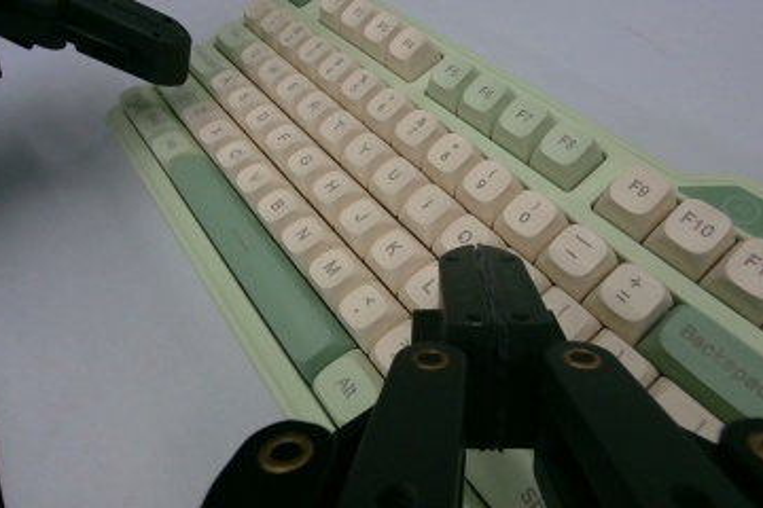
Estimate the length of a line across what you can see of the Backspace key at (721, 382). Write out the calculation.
Real size ~ 1.8 cm
Opposite edges: (704, 407), (747, 347)
Size in the image = sqrt((747 - 704)**2 + (407 - 347)**2) = 74 px
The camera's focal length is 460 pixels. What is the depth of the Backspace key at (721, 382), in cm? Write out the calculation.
Distance from the camera = focal length * real size / size in the image = 460 * 1.8 / 74 = 11.2 cm
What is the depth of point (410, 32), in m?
0.19
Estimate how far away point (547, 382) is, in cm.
6.8
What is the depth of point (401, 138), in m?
0.17
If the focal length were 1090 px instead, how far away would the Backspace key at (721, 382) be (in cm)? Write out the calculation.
Distance from the camera = focal length * real size / size in the image = 1090 * 1.8 / 74 = 26.5 cm
